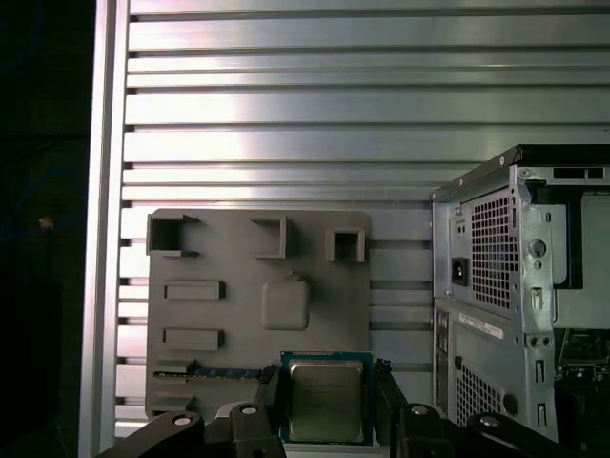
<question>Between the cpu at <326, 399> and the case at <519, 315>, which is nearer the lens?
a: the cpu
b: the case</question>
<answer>a</answer>
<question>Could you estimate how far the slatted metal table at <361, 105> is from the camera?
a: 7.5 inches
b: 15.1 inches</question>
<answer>b</answer>
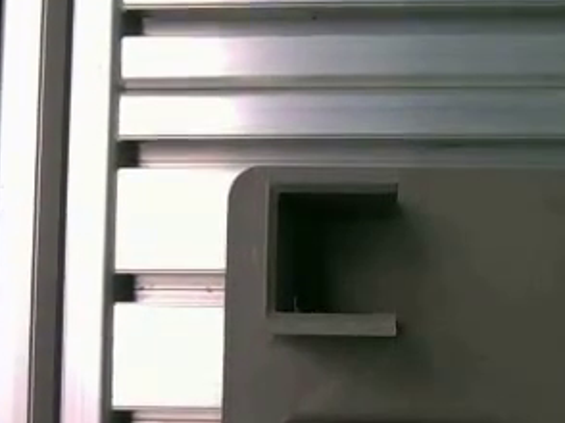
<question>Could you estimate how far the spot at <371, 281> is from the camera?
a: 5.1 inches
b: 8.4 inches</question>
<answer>b</answer>
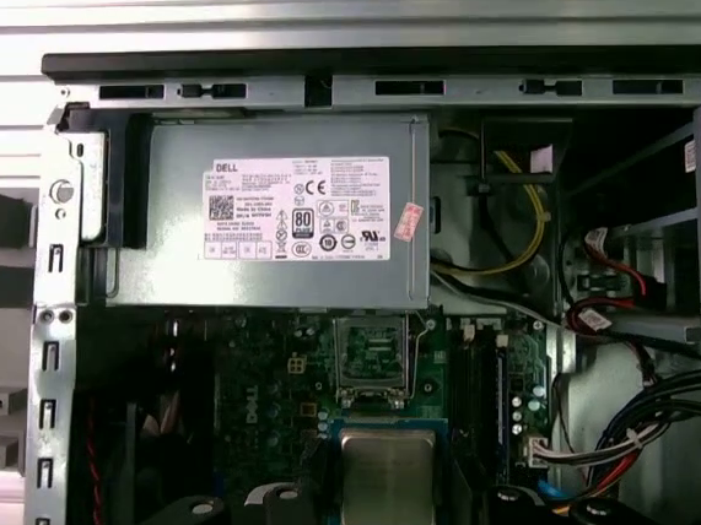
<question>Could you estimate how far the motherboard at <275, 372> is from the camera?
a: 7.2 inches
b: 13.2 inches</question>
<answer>b</answer>
